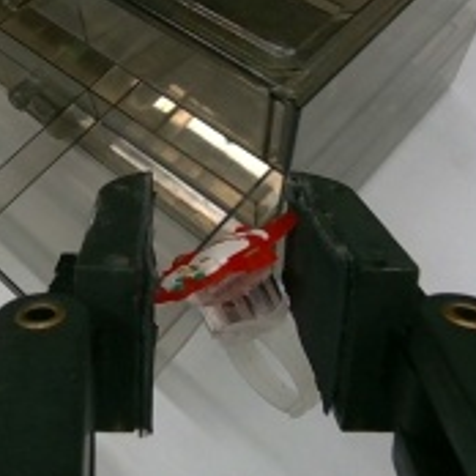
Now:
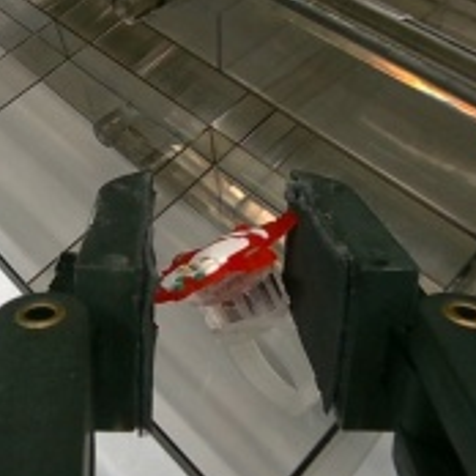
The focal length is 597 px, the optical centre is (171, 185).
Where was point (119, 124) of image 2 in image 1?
[27, 91]
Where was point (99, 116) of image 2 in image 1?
[13, 84]
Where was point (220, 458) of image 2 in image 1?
hidden
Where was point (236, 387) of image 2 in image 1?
hidden
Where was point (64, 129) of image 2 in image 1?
out of view
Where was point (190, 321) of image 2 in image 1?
hidden
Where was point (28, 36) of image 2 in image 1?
out of view
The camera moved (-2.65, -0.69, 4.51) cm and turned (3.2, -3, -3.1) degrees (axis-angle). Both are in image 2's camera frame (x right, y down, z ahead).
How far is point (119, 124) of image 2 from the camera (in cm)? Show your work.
Match in image 1: (27, 91)
Lens distortion: small
With the camera's turn undone = (27, 91) rotated by (-3.2, 3, 3.1) degrees = (65, 119)
Shift in x = 65 - 119 = -54 px
Pixels from centre = 65 - 171 = -106 px
Depth = (focal length × move right - pixels from centre × move ahead) / shift = (597 × (-2.65) - (-106) × 4.51) / (-54) = (-1582.05 - (-478.06)) / (-54) = -1103.99 / (-54) = 20.4 cm
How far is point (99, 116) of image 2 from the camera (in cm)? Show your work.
Match in image 1: (13, 84)
Lens distortion: small
With the camera's turn undone = (13, 84) rotated by (-3.2, 3, 3.1) degrees = (52, 112)
Shift in x = 52 - 99 = -47 px
Pixels from centre = 52 - 171 = -119 px
Depth = (focal length × move right - pixels from centre × move ahead) / shift = (597 × (-2.65) - (-119) × 4.51) / (-47) = (-1582.05 - (-536.69)) / (-47) = -1045.36 / (-47) = 22.2 cm
